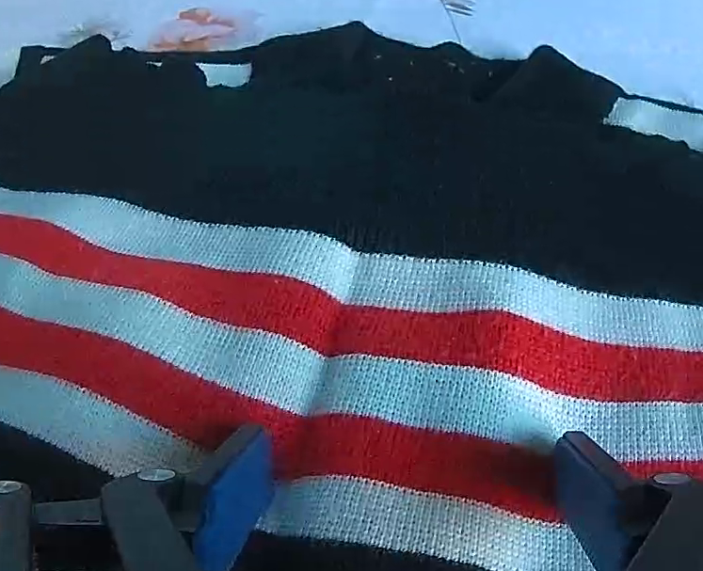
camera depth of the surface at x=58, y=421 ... 6 inches
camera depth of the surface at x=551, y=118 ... 11 inches
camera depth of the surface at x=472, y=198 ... 9 inches
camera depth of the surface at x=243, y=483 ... 5 inches
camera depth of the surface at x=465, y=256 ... 8 inches
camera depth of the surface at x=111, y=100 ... 11 inches
